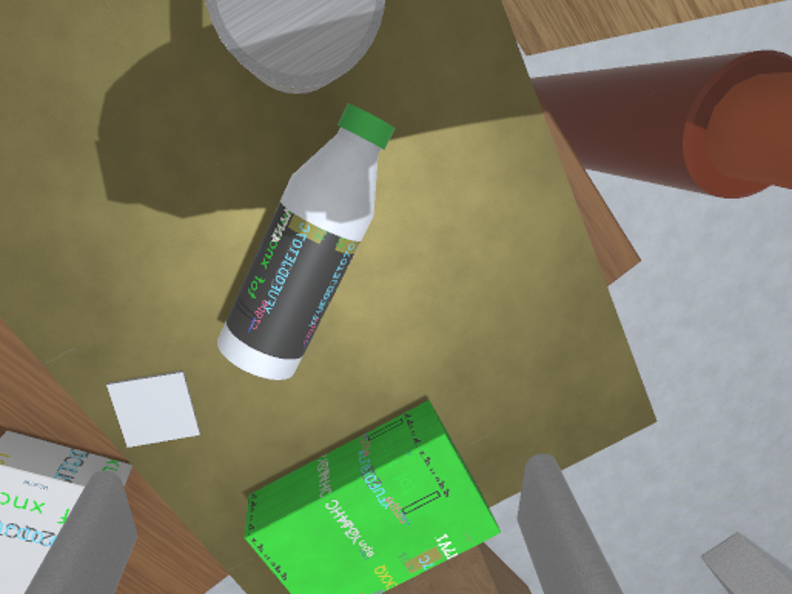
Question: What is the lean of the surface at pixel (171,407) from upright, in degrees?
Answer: 90

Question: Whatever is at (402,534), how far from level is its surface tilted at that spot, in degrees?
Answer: 0

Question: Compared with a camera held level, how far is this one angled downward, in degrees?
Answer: 68

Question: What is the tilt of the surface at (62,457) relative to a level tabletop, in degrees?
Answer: 90

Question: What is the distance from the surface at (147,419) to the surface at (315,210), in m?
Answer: 0.200

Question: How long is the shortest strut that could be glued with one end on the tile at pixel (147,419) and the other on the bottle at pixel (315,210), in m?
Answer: 0.046

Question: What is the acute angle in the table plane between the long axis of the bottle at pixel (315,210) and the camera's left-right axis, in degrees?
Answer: 62

